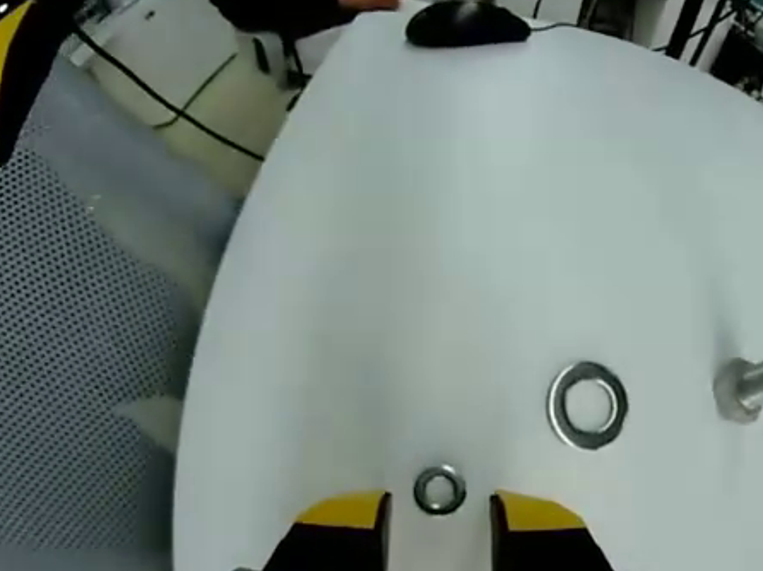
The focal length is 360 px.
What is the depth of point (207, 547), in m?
0.114
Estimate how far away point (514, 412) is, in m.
0.132
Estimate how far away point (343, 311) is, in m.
0.148
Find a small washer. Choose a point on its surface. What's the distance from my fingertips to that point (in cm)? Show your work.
Where the fingertips would meet: at (436, 503), depth ≈ 12.5 cm
Small washer: at (438, 493), depth ≈ 12.3 cm
Ahead = object depth - fingertip depth = 12.3 - 12.5 = -0.2 cm
Right of the fingertips ≈ 0.1 cm
Down from the fingertips ≈ -0.6 cm
Total distance = √(ahead² + right² + down²) = √((-0.2)² + 0.1² + (-0.6)²) = 0.6 cm
